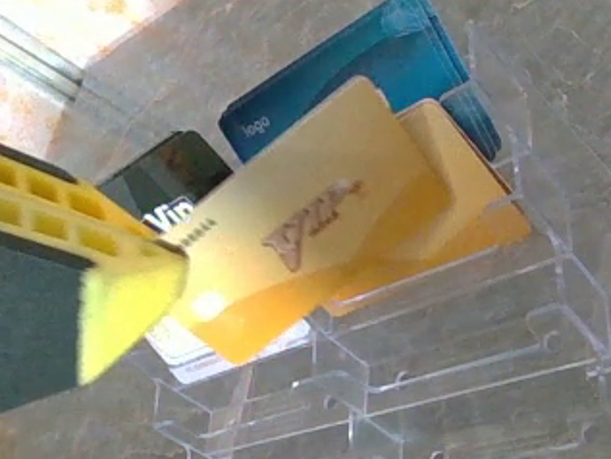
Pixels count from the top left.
How far into the scene is the spot at (532, 91), counting from the camera? It's roughly 32.7 cm from the lens.
What's the distance from my viewpoint to the spot at (554, 155)? 30.3 cm.
The spot at (446, 361) is how far from the spot at (159, 182)? Close to 12.9 cm.
